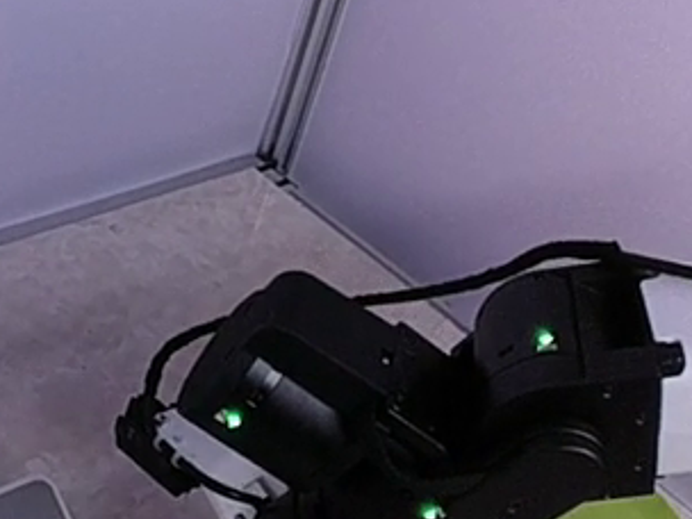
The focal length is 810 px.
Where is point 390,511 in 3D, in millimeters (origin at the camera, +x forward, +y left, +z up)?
(294, -19, -94)

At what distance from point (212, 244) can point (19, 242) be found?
0.174 m

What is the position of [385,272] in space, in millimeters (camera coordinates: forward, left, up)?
(770, -38, -12)

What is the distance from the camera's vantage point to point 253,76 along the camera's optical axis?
2.647ft

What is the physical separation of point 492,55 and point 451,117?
76mm

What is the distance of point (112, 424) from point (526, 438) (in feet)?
1.118

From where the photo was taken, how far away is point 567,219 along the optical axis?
72.7 centimetres

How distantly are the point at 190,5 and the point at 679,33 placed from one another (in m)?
0.421

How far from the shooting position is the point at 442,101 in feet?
2.525

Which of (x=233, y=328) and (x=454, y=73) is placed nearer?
(x=233, y=328)

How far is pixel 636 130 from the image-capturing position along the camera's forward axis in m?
0.661

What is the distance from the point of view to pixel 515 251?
0.771m

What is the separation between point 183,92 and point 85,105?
0.374 ft

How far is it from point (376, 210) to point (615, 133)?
0.282 metres

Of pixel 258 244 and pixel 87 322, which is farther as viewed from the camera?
pixel 258 244

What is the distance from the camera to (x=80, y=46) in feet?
1.973

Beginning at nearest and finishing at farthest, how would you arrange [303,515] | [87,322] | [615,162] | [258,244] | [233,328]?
1. [233,328]
2. [303,515]
3. [87,322]
4. [615,162]
5. [258,244]

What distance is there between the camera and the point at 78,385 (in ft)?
1.751

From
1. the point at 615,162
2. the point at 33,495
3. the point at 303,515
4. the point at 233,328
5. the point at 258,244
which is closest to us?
the point at 233,328

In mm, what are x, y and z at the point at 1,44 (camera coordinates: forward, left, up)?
(540, 252, 158)

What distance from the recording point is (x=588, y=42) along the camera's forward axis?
66.2 centimetres

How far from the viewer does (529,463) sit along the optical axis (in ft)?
0.851

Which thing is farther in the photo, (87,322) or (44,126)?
(44,126)
